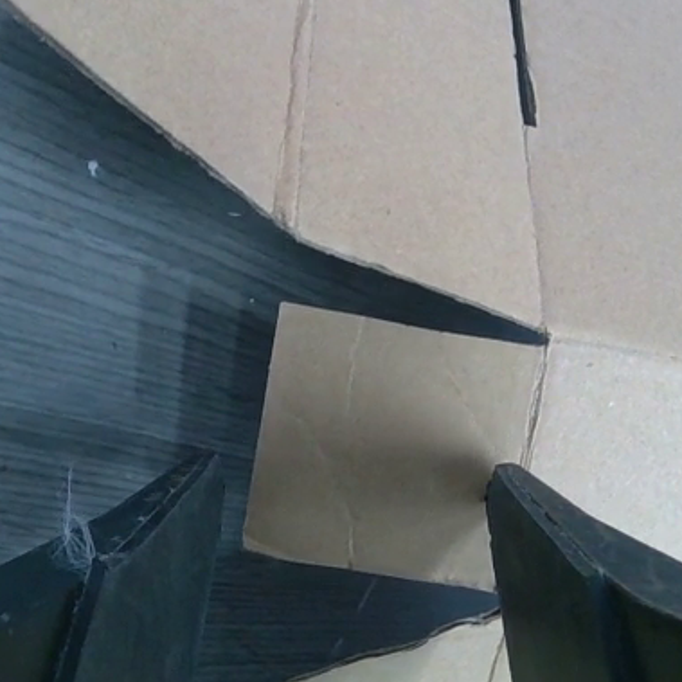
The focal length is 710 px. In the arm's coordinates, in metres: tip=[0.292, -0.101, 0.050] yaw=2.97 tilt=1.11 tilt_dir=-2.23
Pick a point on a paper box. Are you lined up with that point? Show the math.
Paper box: pixel (659, 161)
Where the gripper would land if lowered vertically: (342, 467)
Gap right in the picture ≈ 0.084 m
Gap up in the picture ≈ 0.079 m
Picture right, in the arm's axes = (cos(yaw), sin(yaw)) = (cos(2.97), sin(2.97)) = (-0.985, 0.171)
Picture up, in the arm's axes = (-sin(yaw), cos(yaw)) = (-0.171, -0.985)
Move = gap right × picture right + gap up × picture up = 0.084 × (-0.985, 0.171) + 0.079 × (-0.171, -0.985) = (-0.096, -0.063) m
New position = tip + move = (0.292, -0.101) + (-0.096, -0.063) = (0.196, -0.164) m
Distance to move = √((-0.096)² + (-0.063)²) = 0.115 m
Lined up (within 0.02 m)? 0.115 ≥ 0.02, so no
